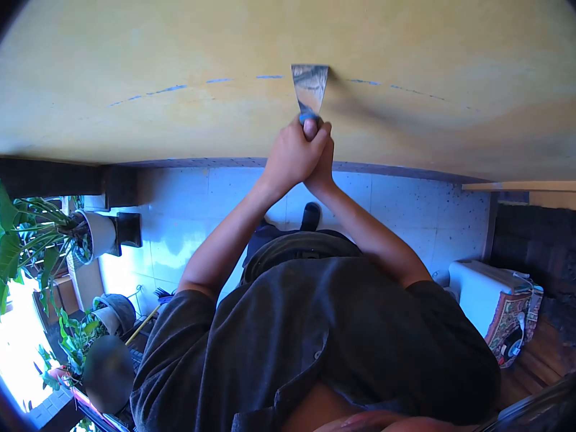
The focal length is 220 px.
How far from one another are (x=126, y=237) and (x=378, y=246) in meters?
1.98

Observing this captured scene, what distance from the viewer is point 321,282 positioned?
0.32m

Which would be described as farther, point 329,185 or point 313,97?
point 329,185

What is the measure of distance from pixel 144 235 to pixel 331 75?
6.537 ft

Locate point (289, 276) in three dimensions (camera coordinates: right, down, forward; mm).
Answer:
(2, 98, 351)

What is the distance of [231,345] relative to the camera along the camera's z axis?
0.21 m

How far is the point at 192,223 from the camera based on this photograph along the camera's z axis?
1.64 meters

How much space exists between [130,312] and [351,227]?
2.12 metres

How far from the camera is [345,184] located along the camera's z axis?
144.8 centimetres

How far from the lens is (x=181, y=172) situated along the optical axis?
156.3cm

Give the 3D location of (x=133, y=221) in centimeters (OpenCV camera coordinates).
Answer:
(-133.2, 5.7, 156.6)

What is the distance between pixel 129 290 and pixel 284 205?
5.800 feet

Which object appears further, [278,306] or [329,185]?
[329,185]

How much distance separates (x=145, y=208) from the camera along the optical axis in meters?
1.65

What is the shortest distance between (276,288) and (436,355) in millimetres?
240

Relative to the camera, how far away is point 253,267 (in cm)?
46.8

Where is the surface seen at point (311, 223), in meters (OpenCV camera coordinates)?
(0.161, 0.052, 1.503)

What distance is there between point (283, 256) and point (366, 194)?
1170 mm

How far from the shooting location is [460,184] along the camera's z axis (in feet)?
4.41

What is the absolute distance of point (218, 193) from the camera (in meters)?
1.55
